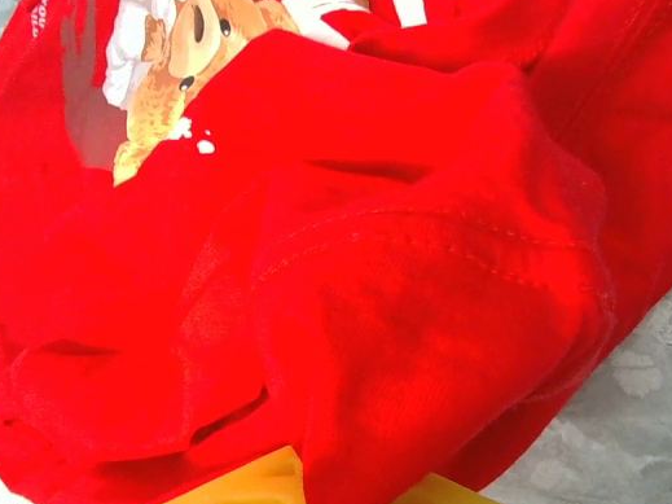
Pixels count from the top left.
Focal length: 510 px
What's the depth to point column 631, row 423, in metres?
~0.143 metres

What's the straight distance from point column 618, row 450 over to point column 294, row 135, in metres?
~0.136 metres

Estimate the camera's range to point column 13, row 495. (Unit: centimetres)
~25.8 centimetres

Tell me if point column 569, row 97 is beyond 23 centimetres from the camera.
nope

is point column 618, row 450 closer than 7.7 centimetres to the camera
nope

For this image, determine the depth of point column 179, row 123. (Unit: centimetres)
~19.6 centimetres

